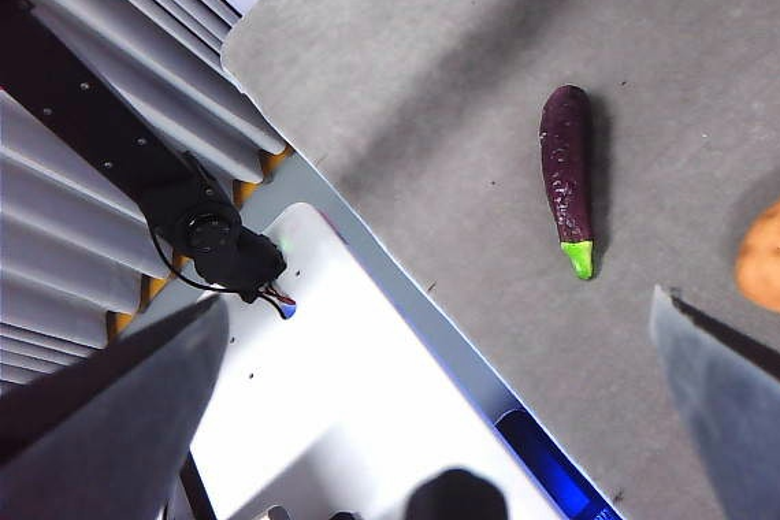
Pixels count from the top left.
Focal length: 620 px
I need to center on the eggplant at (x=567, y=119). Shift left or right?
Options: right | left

right

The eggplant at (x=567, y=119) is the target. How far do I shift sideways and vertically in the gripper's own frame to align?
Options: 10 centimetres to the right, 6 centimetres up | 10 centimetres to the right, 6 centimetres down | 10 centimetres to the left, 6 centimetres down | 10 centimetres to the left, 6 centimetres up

10 centimetres to the right, 6 centimetres down

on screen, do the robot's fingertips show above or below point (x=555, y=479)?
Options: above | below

above

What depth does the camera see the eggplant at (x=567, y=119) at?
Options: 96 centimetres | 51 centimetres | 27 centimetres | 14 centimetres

51 centimetres

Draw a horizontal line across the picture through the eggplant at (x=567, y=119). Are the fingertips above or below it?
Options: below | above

below

